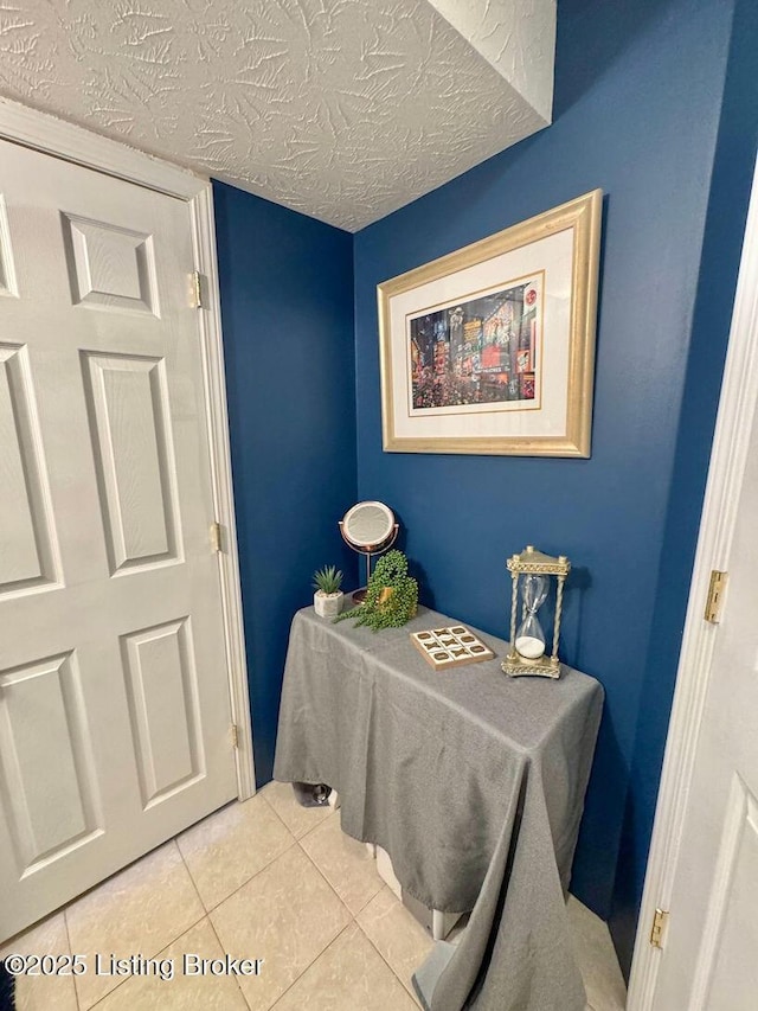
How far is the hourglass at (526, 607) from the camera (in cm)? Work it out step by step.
Endpoints: (538, 550), (531, 677)
Actual size ≈ 35.2 cm
Size in pixels = √((538 - 531)² + (677 - 550)²) = 127 px
Focal length ≈ 400 px
Depth = focal length · actual size / size in pixels = 400 · 35.2 / 127 = 110.9 cm
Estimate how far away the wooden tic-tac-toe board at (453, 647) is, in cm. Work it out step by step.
Endpoints: (411, 634), (494, 657)
Actual size ≈ 26.4 cm
Size in pixels = √((494 - 411)² + (657 - 634)²) = 86 px
Depth = focal length · actual size / size in pixels = 400 · 26.4 / 86 = 122.8 cm
